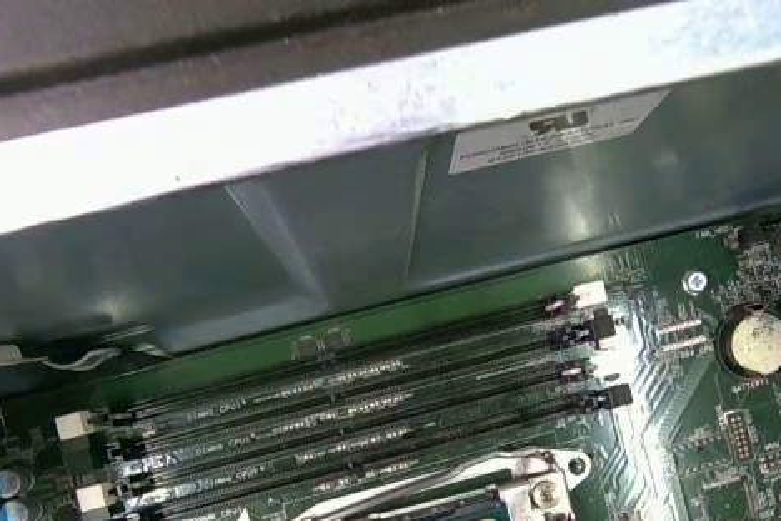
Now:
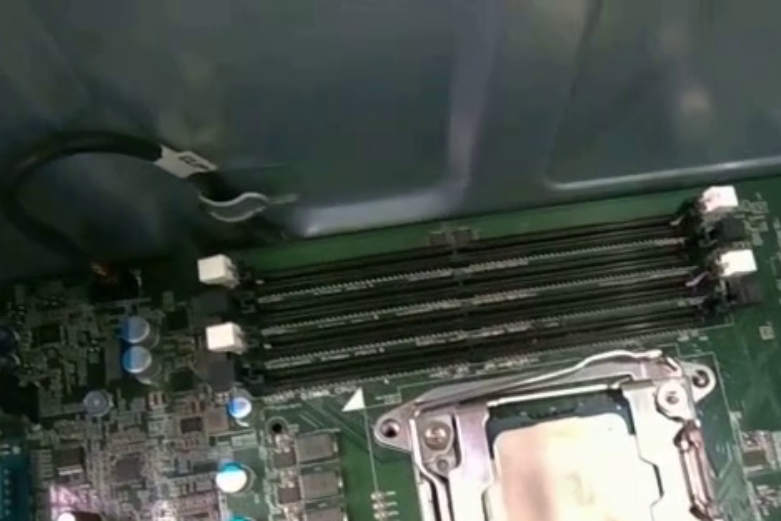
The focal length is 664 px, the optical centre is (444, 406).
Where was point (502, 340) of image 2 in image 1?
[379, 452]
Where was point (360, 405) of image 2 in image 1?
out of view
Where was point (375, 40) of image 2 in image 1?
[178, 271]
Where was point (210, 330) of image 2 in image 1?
[80, 492]
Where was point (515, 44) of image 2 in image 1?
[334, 247]
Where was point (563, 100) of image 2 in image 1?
[405, 255]
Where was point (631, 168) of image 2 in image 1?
[500, 262]
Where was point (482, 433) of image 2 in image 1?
out of view
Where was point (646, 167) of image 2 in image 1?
[515, 258]
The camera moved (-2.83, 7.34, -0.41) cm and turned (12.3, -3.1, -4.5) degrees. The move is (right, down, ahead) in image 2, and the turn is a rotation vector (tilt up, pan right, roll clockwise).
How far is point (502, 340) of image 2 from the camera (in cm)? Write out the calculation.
Same point in image 1: (379, 452)
Lens distortion: small
Without the rotation = (379, 452) rotated by (-12.3, 3.1, 4.5) degrees = (404, 595)
Shift in y = 595 − 340 = 255 px
Pixels from centre = 595 − 406 = 189 px
Depth = (focal length × move down − pixels from centre × move ahead) ÷ shift = (664 × 7.34 − 189 × (-0.41)) ÷ 255 = (4873.76 − (-77.49)) ÷ 255 = 4951.25 ÷ 255 = 19.4 cm
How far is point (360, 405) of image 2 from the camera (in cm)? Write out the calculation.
Same point in image 1: out of view, so can't triangulate
Estimated depth ≈ 19.3 cm
